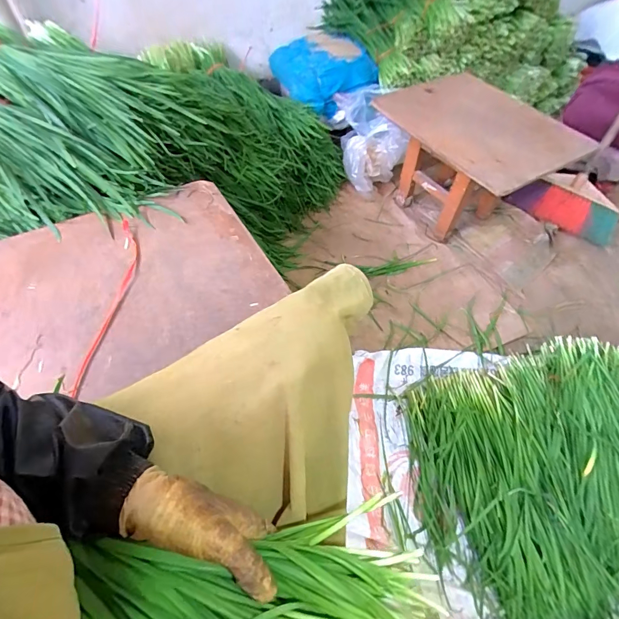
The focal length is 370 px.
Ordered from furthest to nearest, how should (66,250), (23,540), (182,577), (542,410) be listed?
(542,410) > (66,250) > (182,577) > (23,540)

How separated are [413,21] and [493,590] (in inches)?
57.25

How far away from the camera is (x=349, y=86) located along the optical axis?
45.91 inches

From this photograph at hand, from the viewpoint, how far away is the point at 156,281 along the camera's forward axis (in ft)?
1.824

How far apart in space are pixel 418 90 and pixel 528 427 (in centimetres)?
92.2

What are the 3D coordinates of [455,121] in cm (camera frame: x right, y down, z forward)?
(43.1, -55.7, 110.6)

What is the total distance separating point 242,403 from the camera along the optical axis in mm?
330

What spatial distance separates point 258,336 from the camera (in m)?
0.351

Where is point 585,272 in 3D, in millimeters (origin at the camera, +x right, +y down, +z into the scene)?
(826, -109, 1118)

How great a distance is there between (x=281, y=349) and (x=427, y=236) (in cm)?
89.8

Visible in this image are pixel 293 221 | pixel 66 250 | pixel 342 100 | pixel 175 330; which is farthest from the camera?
pixel 342 100

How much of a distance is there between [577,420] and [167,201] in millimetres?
847

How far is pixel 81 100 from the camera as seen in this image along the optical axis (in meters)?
0.630

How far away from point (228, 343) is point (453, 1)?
1329 mm

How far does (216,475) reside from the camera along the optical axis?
33.2cm

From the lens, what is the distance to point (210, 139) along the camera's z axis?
76.4 centimetres

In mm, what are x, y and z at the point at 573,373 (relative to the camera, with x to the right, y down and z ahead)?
(508, 124, 718)

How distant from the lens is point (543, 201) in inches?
45.72

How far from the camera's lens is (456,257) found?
1.076 metres

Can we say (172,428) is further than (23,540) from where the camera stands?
Yes

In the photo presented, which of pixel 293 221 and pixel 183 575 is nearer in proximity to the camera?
pixel 183 575

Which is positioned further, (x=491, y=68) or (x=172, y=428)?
(x=491, y=68)

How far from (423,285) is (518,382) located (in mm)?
354
